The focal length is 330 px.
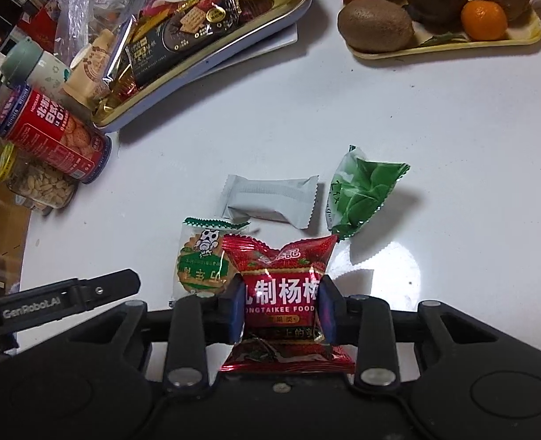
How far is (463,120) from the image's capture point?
20.5 centimetres

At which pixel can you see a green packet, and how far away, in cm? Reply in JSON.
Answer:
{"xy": [358, 190], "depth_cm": 19.7}

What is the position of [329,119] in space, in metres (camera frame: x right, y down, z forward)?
(0.049, -0.082, 0.259)

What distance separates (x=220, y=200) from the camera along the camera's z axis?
0.285m

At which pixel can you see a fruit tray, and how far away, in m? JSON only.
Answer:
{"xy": [453, 40], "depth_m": 0.219}

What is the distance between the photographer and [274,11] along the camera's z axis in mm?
265

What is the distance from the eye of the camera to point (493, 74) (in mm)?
201

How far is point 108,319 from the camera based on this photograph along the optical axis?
0.263ft

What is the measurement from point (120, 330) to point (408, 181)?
20.0 centimetres

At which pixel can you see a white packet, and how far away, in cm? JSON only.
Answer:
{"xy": [272, 199], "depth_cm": 23.3}

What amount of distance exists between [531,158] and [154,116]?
393 millimetres

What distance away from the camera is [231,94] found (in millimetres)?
324

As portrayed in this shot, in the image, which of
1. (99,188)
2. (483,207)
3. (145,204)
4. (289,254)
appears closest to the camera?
(289,254)

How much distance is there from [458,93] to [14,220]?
1.938 meters

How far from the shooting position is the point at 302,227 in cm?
22.2

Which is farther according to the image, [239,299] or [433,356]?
[239,299]

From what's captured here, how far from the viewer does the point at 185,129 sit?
34.0 cm

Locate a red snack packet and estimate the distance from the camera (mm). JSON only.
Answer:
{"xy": [283, 266], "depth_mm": 137}

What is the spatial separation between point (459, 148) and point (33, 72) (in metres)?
0.467

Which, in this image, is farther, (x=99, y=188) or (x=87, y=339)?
(x=99, y=188)

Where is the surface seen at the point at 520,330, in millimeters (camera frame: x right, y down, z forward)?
(149, 69, 149)
